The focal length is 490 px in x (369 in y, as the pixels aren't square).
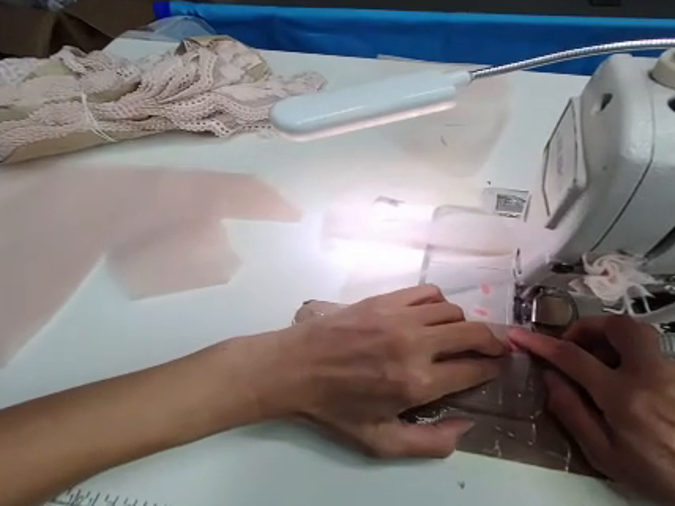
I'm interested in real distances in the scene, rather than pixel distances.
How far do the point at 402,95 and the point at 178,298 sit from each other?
231 mm

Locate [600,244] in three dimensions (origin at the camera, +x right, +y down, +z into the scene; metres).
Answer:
(0.086, -0.004, 0.153)

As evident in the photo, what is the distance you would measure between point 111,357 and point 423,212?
9.47 inches

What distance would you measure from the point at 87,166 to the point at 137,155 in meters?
0.040

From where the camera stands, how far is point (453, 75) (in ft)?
0.657

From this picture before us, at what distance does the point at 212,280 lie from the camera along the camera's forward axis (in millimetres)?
349

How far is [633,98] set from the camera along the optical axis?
0.126 m

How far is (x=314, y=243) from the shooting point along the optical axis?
0.359 m

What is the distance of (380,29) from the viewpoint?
55.9cm

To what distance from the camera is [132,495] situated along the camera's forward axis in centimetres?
28.2

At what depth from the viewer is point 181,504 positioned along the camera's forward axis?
10.93 inches

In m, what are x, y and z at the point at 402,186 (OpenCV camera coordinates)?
(0.053, -0.072, 0.384)

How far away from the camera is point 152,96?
381 mm

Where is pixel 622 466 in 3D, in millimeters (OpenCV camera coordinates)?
(136, 132, 236)

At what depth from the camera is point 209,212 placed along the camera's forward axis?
0.385 metres

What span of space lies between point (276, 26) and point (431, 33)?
194mm

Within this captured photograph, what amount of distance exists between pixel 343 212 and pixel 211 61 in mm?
194
